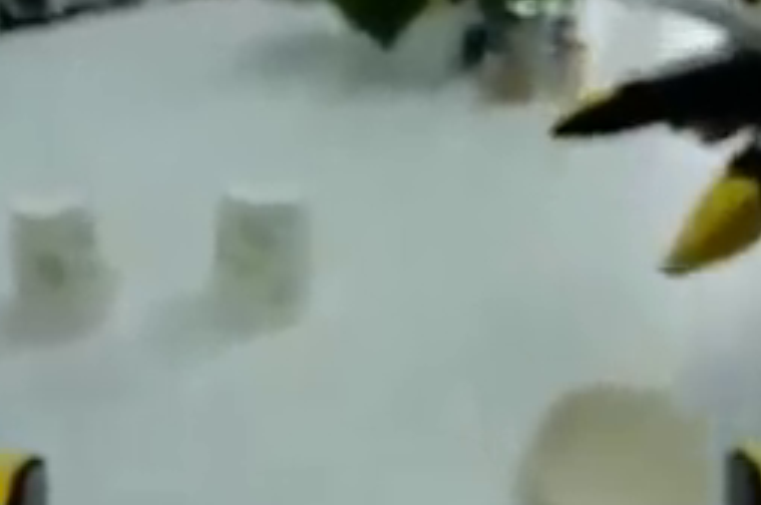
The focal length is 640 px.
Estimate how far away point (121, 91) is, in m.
0.747
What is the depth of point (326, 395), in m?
0.340
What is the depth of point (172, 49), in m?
0.918
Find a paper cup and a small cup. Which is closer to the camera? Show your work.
Paper cup: at (615, 479), depth ≈ 18.3 cm
Small cup: at (260, 278), depth ≈ 37.6 cm
Compare the depths: 18.3 < 37.6
Closer: paper cup
